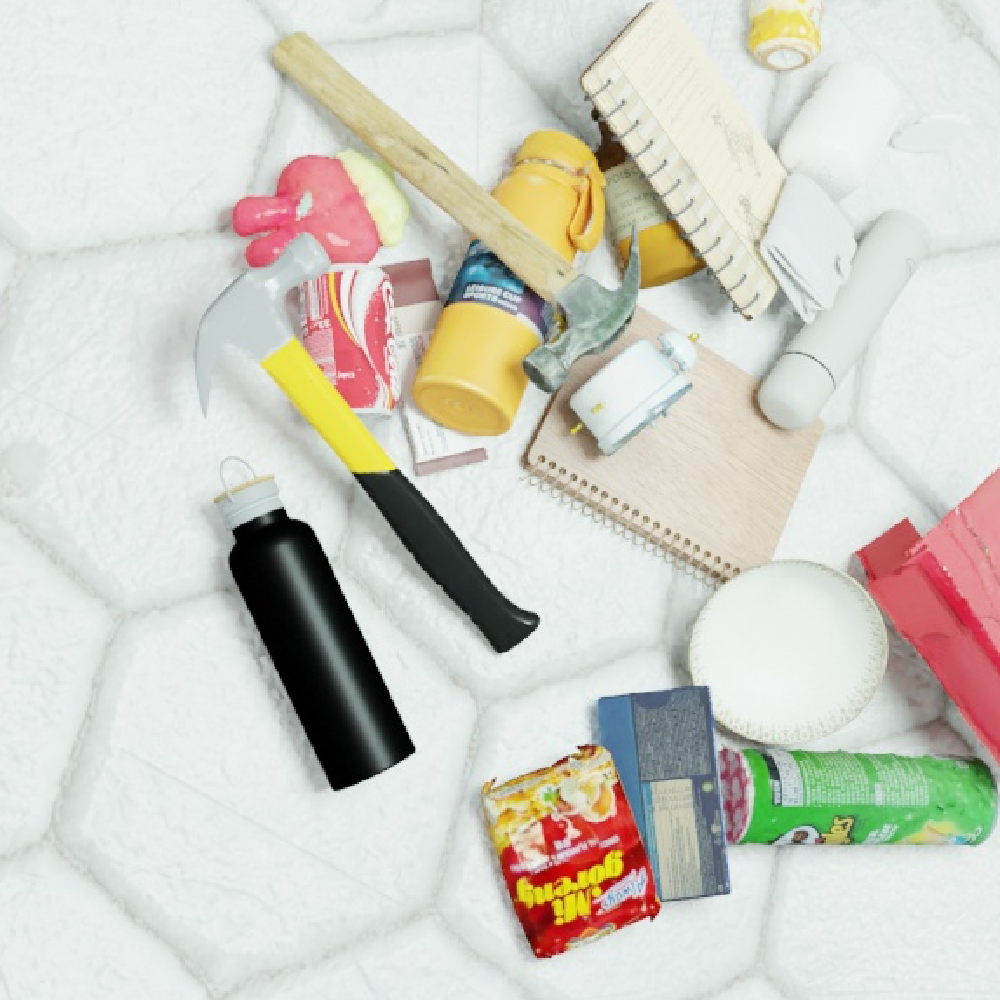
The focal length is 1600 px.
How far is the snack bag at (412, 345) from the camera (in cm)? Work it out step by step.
Edges: (391, 264), (451, 469)
Physical size parallel to the image plane ≈ 15.6 cm
Size in pixels = √((451 − 391)² + (469 − 264)²) = 214 px
Depth = focal length × physical size ÷ size in pixels = 1600 × 15.6 ÷ 214 = 116.6 cm
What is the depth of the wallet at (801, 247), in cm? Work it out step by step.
Edges: (791, 173), (811, 321)
Physical size parallel to the image plane ≈ 11.8 cm
Size in pixels = √((811 − 791)² + (321 − 173)²) = 149 px
Depth = focal length × physical size ÷ size in pixels = 1600 × 11.8 ÷ 149 = 126.7 cm
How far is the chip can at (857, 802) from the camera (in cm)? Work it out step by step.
Edges: (720, 793), (997, 802)
Physical size parallel to the image plane ≈ 21.0 cm
Size in pixels = √((997 − 720)² + (802 − 793)²) = 277 px
Depth = focal length × physical size ÷ size in pixels = 1600 × 21.0 ÷ 277 = 121.3 cm
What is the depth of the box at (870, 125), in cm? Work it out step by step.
Edges: (823, 76), (943, 152)
Physical size parallel to the image plane ≈ 11.9 cm
Size in pixels = √((943 − 823)² + (152 − 76)²) = 142 px
Depth = focal length × physical size ÷ size in pixels = 1600 × 11.9 ÷ 142 = 134.1 cm
